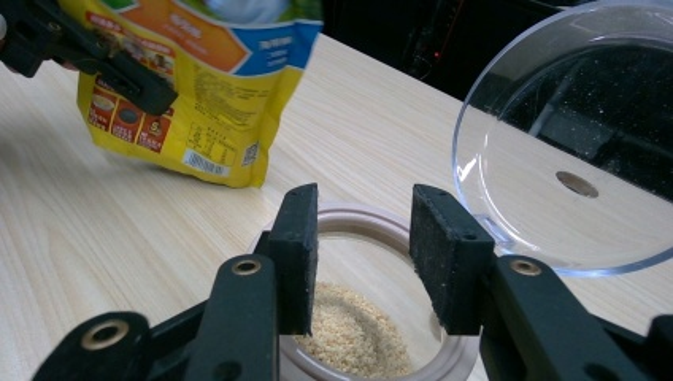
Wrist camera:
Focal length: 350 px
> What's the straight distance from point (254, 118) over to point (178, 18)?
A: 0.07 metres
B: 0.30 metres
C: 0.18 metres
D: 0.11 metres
A
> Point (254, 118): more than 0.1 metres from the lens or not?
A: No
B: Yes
B
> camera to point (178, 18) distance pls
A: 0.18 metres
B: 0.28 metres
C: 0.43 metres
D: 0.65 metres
A
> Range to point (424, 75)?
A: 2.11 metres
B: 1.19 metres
A
